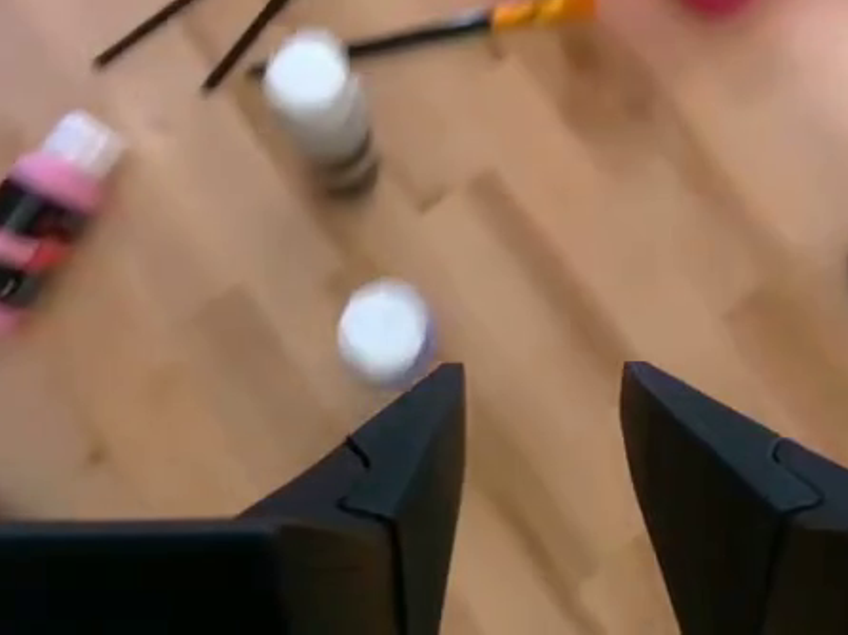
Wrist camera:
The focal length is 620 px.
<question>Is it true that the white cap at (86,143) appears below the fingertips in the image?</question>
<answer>no</answer>
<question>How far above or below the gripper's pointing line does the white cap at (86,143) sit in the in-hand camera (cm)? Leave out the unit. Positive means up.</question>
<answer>2.0</answer>
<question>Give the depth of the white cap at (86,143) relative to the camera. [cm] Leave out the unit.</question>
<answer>26.7</answer>
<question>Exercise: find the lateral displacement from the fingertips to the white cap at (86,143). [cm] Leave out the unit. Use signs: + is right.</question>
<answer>-19.1</answer>
